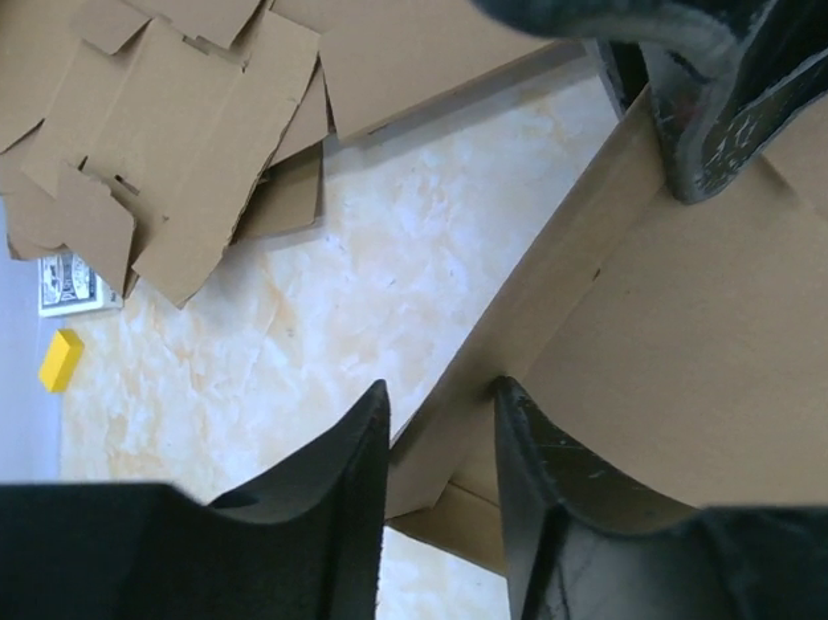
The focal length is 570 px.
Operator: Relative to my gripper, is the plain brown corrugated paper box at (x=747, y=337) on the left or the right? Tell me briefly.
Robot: Right, no doubt.
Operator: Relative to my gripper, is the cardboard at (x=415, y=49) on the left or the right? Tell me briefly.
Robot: Left, no doubt.
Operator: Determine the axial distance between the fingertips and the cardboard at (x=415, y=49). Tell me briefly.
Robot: 21.2 cm.
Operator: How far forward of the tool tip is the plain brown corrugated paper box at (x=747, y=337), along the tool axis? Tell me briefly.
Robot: 2.2 cm from the fingertips.
